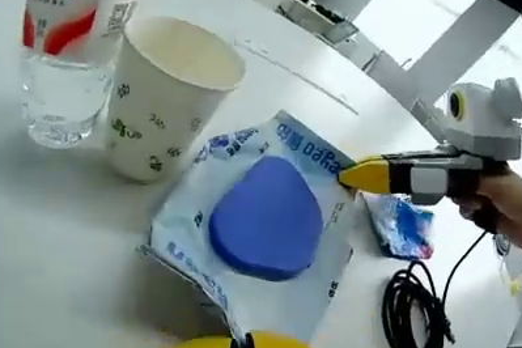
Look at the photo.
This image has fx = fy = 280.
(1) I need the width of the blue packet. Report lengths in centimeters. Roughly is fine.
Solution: 7 cm.
